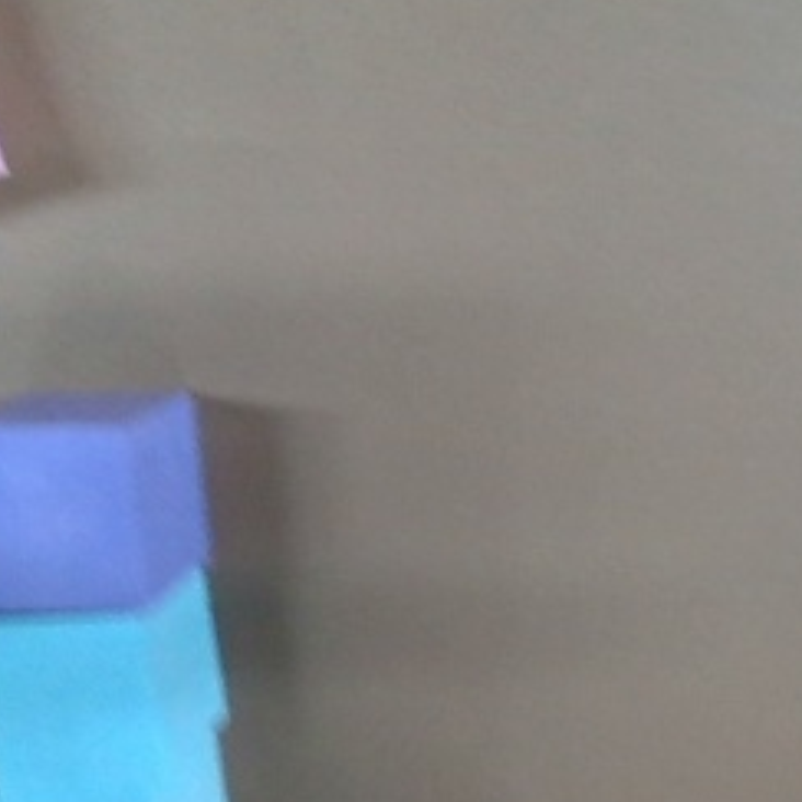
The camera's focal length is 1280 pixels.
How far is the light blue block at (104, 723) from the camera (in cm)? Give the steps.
True size ≈ 5.7 cm
Edge pixels: (84, 617), (116, 785)
Size in pixels = √((116 − 84)² + (785 − 617)²) = 171 px
Distance = focal length × true size ÷ size in pixels = 1280 × 5.7 ÷ 171 = 42.7 cm
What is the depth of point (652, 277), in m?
0.412
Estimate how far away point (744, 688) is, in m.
0.453
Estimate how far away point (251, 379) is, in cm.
43.0
